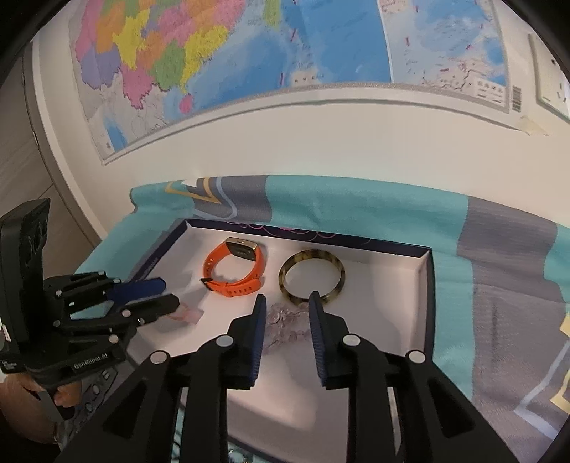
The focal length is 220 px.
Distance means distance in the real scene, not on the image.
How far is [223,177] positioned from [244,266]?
164 millimetres

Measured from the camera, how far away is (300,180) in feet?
0.867

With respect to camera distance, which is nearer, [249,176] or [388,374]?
[388,374]

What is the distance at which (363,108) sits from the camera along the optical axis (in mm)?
181

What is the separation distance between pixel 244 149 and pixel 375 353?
0.285 meters

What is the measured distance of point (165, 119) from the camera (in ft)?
0.934

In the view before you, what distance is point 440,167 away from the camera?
18.1 centimetres

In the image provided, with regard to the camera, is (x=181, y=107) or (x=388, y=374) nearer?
(x=388, y=374)

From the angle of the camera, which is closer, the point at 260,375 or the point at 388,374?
the point at 388,374

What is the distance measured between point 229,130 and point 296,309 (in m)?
0.244

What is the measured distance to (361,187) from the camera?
9.13 inches

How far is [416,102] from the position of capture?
0.150m

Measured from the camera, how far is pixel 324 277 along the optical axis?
0.200m

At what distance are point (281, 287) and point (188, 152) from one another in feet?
0.931

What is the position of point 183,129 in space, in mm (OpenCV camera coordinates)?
(-165, -189, 288)

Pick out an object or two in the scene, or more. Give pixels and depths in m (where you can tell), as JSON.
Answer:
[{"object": "tortoiseshell bangle", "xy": [312, 281]}, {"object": "map", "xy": [249, 53]}, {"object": "clear bead bracelet", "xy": [285, 320]}, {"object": "small pink ring", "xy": [187, 315]}, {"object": "orange watch", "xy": [234, 268], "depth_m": 0.232}]

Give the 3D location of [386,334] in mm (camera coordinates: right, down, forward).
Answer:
(78, 69, 147)

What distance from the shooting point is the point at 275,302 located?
19.1 cm
